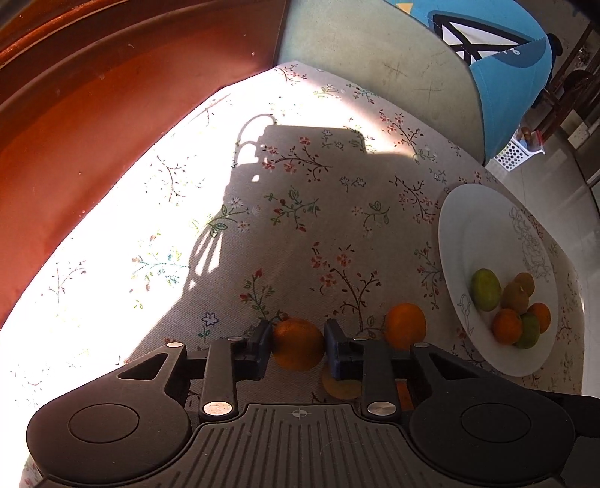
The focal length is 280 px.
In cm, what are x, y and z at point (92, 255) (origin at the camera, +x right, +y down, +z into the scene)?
(-15.1, -0.3, 16.2)

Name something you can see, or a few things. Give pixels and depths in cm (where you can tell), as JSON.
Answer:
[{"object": "orange", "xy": [297, 343], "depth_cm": 14.1}, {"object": "blue cover", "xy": [488, 56], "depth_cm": 19.0}, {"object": "red-brown wooden ledge", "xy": [75, 131]}]

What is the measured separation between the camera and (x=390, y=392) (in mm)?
68

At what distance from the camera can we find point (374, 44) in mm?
253

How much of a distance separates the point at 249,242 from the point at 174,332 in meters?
0.08

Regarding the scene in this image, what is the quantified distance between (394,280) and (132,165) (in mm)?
237

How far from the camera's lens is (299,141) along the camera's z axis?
24.2 cm

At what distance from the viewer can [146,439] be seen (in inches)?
1.73

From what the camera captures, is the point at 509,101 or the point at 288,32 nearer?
the point at 509,101

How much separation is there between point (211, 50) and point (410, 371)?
0.939ft

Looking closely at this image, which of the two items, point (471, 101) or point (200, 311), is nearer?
point (200, 311)

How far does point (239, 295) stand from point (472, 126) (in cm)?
32.5

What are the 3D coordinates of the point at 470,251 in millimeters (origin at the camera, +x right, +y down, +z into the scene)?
(160, -7, 229)

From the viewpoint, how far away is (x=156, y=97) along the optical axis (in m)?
0.18

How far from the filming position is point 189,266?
177mm

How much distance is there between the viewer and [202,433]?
0.05 m

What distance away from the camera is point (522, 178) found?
1.02m

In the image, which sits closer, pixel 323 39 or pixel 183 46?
pixel 183 46
